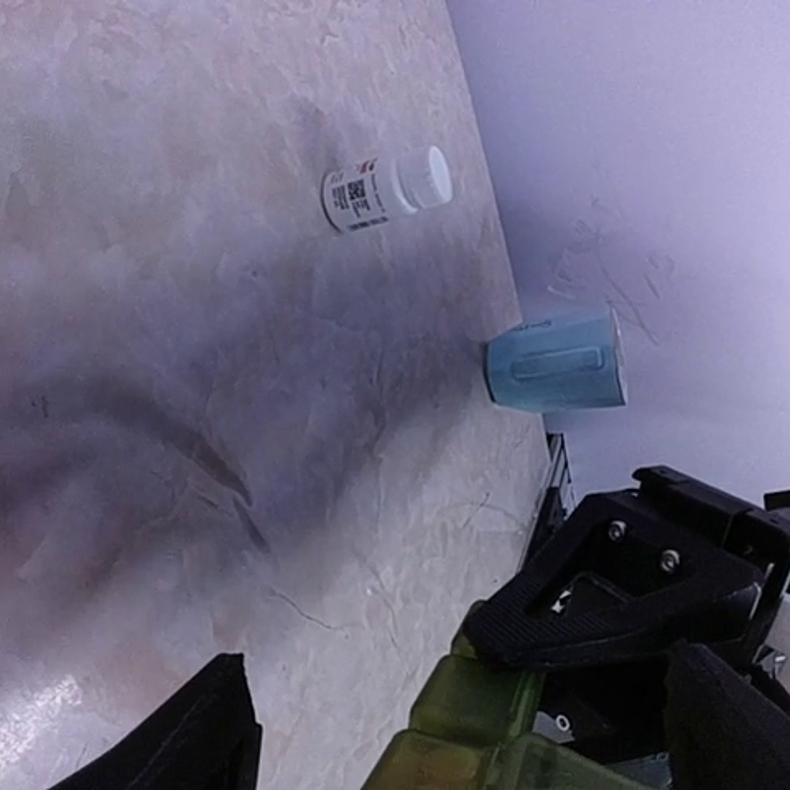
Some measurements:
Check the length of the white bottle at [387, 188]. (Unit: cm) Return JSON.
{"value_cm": 6.3}
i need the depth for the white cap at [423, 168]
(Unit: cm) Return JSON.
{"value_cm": 25.5}
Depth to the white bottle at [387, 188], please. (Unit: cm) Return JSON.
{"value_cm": 26.1}
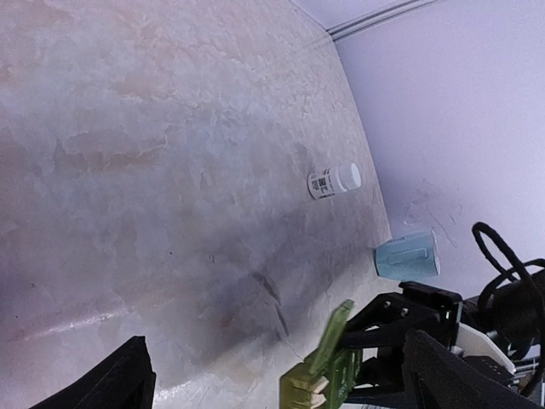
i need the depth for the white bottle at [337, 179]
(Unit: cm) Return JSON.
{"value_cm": 33.9}
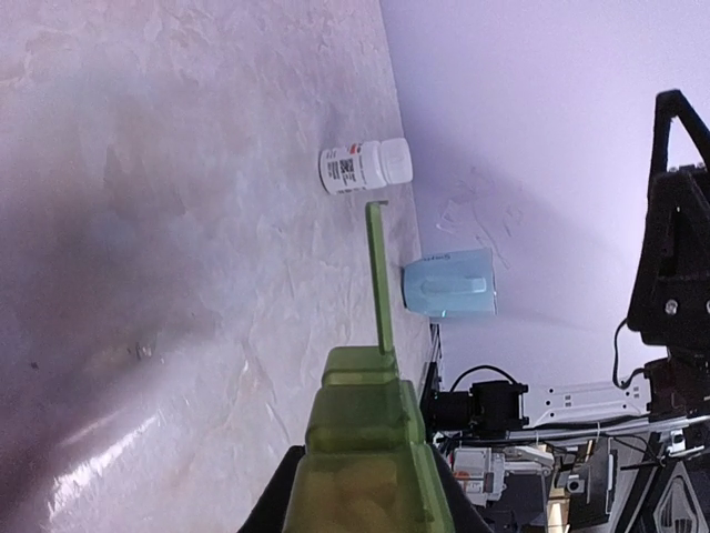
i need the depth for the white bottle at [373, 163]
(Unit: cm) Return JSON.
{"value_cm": 24.6}
